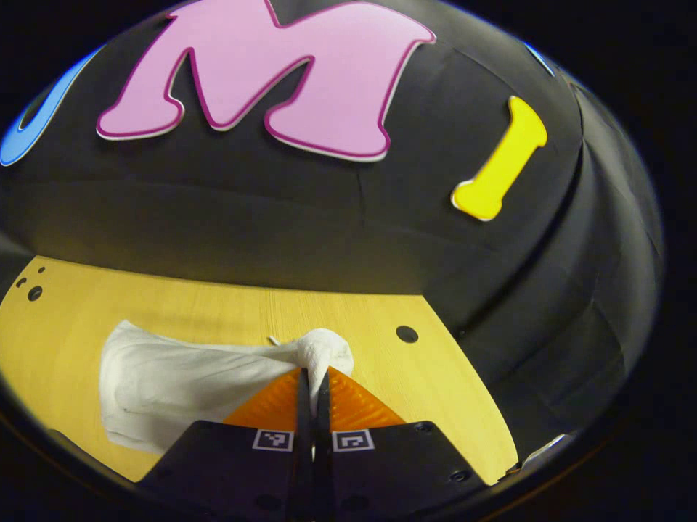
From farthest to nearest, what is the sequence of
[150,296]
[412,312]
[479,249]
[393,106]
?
[412,312] → [479,249] → [150,296] → [393,106]

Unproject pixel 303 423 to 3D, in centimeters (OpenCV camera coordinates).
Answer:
(-1.4, 7.2, 6.8)

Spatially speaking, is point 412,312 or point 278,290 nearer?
point 278,290

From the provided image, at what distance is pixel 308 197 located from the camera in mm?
278

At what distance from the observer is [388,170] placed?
0.891ft

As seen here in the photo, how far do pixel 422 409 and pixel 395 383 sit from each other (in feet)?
0.27

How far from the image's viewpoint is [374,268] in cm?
44.2

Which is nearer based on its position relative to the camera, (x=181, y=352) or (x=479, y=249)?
(x=181, y=352)

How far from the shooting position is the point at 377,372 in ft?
1.23

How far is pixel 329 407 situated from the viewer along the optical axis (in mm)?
83

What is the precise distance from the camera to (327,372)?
0.395ft

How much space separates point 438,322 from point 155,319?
0.64 metres

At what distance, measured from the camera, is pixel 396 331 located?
0.48 meters

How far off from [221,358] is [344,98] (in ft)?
1.27

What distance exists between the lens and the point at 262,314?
0.40 m

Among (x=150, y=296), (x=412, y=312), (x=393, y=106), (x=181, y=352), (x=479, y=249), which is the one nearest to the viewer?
(x=393, y=106)

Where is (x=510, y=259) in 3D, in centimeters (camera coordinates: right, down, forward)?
(45.2, -0.6, 53.2)

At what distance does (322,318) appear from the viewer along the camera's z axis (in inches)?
17.63

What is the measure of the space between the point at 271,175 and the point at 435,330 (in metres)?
0.53

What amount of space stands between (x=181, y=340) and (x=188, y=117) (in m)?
0.36

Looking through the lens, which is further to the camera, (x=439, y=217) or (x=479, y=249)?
(x=479, y=249)

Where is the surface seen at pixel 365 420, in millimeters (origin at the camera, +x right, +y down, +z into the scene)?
(10, 73, 73)

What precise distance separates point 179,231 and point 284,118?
0.22 meters
